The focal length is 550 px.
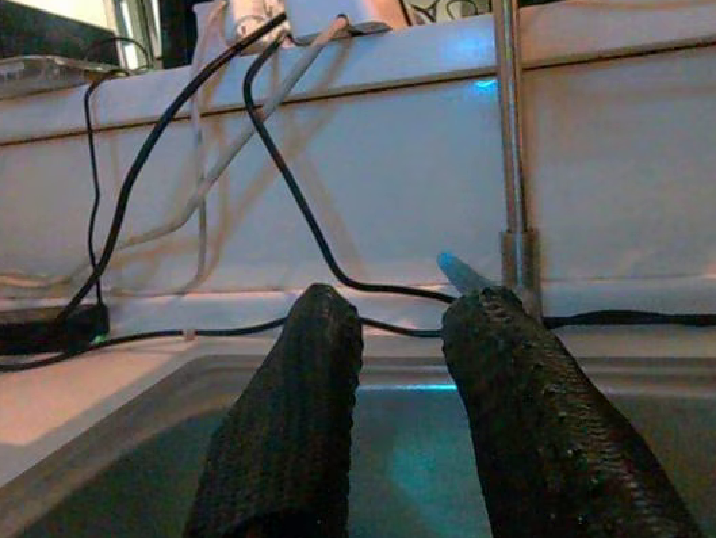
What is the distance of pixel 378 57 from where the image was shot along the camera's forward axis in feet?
1.30

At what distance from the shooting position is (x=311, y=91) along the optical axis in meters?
0.42

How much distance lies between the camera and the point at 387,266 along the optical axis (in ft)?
1.44

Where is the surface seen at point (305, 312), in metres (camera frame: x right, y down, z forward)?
(-0.009, 0.007, 0.094)

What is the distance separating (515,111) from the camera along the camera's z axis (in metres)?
0.35

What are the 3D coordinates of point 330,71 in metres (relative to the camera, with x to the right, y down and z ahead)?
(-0.020, -0.149, 0.409)

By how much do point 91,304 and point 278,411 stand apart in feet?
1.74

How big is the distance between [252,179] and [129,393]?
0.19 metres

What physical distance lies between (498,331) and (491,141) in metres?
0.33

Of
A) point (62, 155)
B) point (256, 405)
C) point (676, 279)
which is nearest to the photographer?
point (256, 405)

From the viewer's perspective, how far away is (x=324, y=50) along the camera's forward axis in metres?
0.41

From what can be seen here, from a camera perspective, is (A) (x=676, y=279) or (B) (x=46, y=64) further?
(B) (x=46, y=64)

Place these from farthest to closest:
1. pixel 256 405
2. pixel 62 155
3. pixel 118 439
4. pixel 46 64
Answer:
pixel 62 155 > pixel 46 64 > pixel 118 439 > pixel 256 405

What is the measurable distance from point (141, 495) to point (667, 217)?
39.8cm

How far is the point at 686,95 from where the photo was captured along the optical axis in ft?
1.19

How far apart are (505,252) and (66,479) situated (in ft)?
0.99

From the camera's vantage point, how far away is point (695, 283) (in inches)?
15.16

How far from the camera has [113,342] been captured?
496mm

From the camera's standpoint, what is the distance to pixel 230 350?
1.515ft

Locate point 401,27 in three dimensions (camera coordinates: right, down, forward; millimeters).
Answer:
(32, -178, 401)

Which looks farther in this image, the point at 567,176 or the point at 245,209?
the point at 245,209

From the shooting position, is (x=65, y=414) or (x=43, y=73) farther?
(x=43, y=73)

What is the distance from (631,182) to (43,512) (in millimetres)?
416
